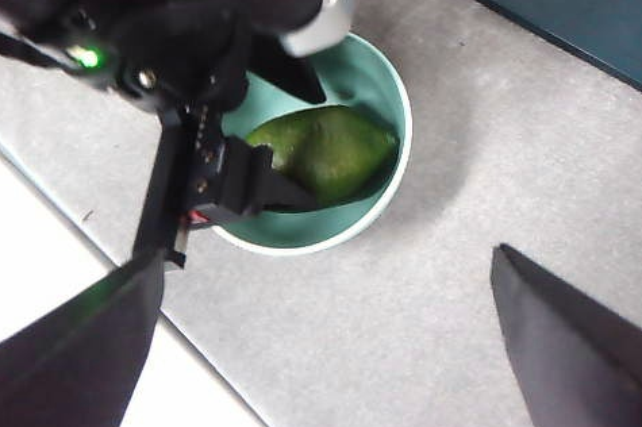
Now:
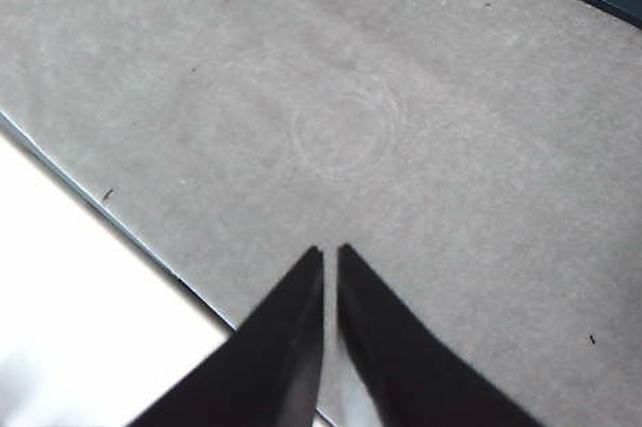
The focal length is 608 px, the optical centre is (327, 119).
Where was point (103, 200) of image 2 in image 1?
[83, 220]
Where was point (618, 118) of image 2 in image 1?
[579, 162]
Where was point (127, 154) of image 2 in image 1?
[109, 176]
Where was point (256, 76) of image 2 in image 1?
hidden
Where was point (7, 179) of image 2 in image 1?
out of view
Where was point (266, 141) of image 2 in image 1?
hidden
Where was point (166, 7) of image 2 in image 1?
hidden
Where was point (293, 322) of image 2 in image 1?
on the gripper
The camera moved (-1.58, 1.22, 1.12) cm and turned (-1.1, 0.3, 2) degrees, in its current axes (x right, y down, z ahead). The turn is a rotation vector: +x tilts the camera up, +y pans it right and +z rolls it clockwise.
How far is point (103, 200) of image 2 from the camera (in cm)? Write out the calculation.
Same point in image 1: (83, 220)
Lens distortion: small
Corrected for the turn = (83, 220) rotated by (1.1, -0.3, -2) degrees = (84, 217)
Disparity in x = 84 - 103 = -19 px
Pixels from centre = 84 - 327 = -243 px
Depth = (focal length × move right - pixels from centre × move ahead) / disparity = (608 × (-1.58) - (-243) × 1.12) / (-19) = (-960.64 - (-272.16)) / (-19) = -688.48 / (-19) = 36.2 cm
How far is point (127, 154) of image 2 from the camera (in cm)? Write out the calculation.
Same point in image 1: (109, 176)
Lens distortion: small
Corrected for the turn = (109, 176) rotated by (1.1, -0.3, -2) degrees = (108, 172)
Disparity in x = 108 - 127 = -19 px
Pixels from centre = 108 - 327 = -219 px
Depth = (focal length × move right - pixels from centre × move ahead) / disparity = (608 × (-1.58) - (-219) × 1.12) / (-19) = (-960.64 - (-245.28)) / (-19) = -715.36 / (-19) = 37.7 cm
